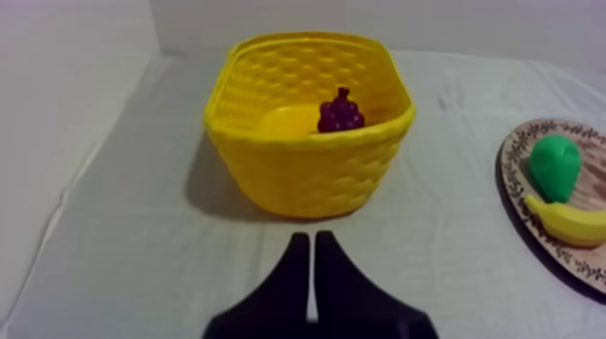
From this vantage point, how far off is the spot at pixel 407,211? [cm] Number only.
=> 35.9
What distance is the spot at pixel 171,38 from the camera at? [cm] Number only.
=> 65.5
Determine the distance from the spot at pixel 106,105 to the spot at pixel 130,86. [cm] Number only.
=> 8.6
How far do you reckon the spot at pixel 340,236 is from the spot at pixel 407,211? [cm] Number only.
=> 7.9
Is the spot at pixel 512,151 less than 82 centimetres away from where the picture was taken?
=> yes
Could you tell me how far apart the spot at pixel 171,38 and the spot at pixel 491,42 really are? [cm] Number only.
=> 66.7
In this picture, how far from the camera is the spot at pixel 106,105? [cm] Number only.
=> 49.4
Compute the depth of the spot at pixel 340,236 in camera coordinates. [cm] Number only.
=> 34.2
